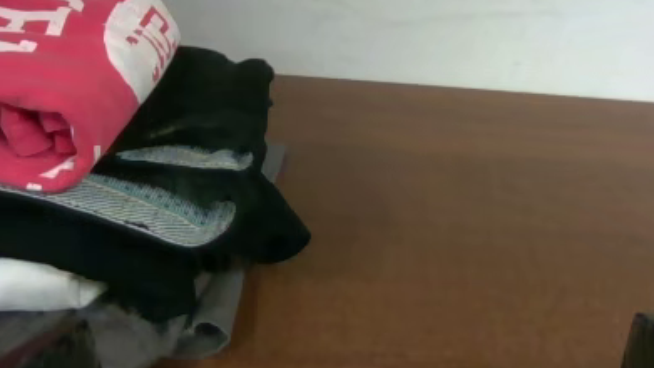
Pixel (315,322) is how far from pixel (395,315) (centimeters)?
4.8 cm
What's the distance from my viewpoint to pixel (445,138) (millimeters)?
Its depth is about 504 mm.
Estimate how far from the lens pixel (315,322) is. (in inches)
Roughly 12.6 in.
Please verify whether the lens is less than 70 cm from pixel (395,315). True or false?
true
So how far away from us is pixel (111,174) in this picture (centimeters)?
Looks like 25.4 cm.
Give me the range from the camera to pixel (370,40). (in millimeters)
Depth: 592 mm.
